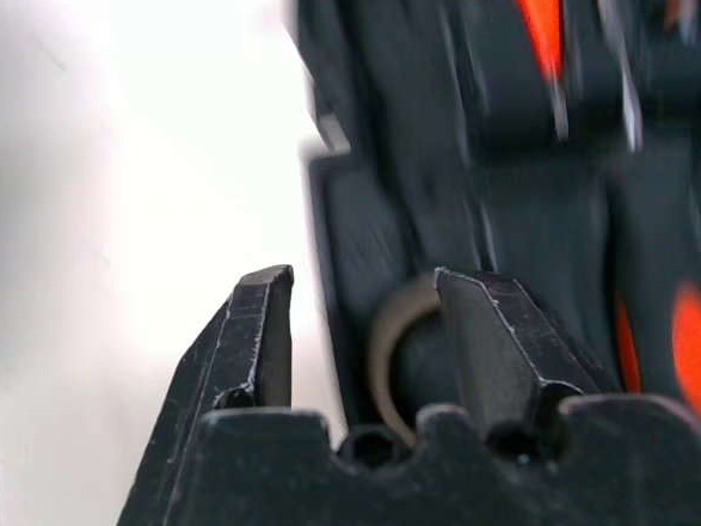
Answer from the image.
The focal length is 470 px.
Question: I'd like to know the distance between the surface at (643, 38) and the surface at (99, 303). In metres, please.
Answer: Roughly 0.183 m

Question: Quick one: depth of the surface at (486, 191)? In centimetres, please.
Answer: Roughly 14.0 cm

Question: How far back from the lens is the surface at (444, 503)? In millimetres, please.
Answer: Roughly 51 mm

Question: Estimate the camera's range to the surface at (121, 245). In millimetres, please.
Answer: Roughly 157 mm

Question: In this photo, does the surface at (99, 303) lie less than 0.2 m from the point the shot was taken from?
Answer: Yes

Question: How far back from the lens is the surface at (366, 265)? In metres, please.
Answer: Roughly 0.146 m

